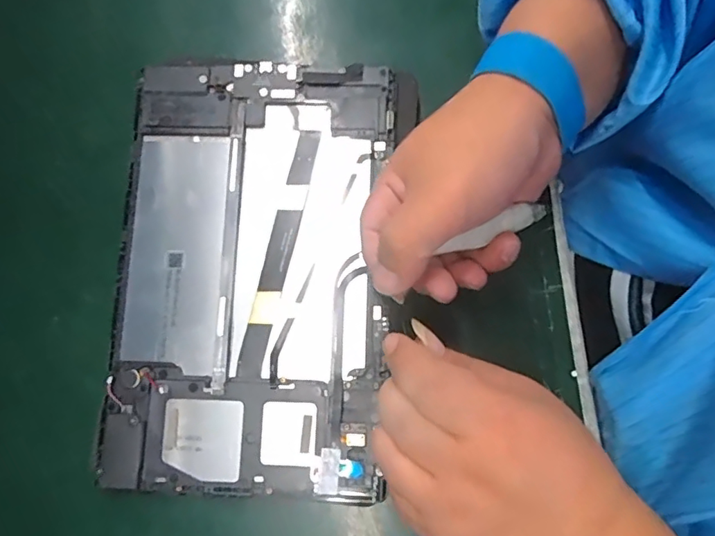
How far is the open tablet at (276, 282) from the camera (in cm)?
28.9
